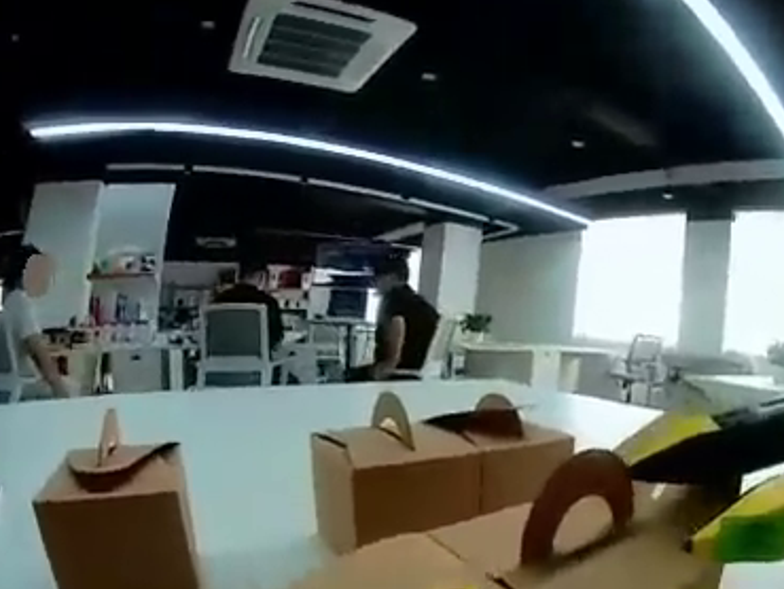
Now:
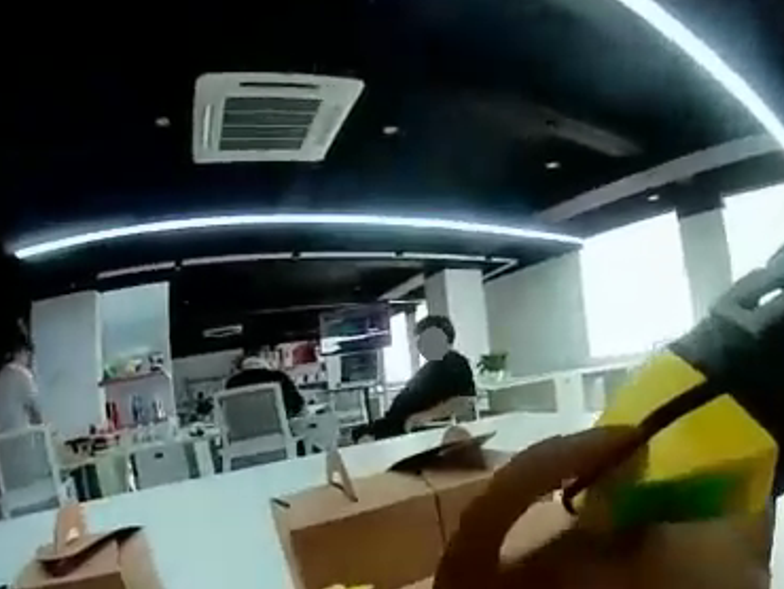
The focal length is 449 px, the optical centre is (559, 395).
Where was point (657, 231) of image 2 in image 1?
[663, 229]
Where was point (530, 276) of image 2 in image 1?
[530, 246]
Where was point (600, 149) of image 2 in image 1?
[628, 139]
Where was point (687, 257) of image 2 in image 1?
[687, 259]
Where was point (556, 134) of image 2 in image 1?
[588, 115]
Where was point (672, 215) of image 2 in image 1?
[682, 216]
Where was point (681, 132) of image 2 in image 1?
[710, 140]
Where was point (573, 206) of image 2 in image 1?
[587, 187]
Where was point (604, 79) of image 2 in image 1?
[650, 74]
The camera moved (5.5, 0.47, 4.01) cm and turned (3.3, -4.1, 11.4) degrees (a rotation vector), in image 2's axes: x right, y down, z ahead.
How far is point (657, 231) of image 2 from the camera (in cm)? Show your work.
Same point in image 1: (663, 229)
Lens distortion: too large to triangulate
Depth ≈ 475.6 cm
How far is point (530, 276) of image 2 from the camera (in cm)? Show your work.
Same point in image 1: (530, 246)
Lens distortion: small
With the camera's turn undone = (530, 246) rotated by (-3.3, 4.1, -11.4) degrees = (536, 280)
Parallax in x = 536 - 530 = 6 px, too small to triangulate
Depth ≈ 576.6 cm
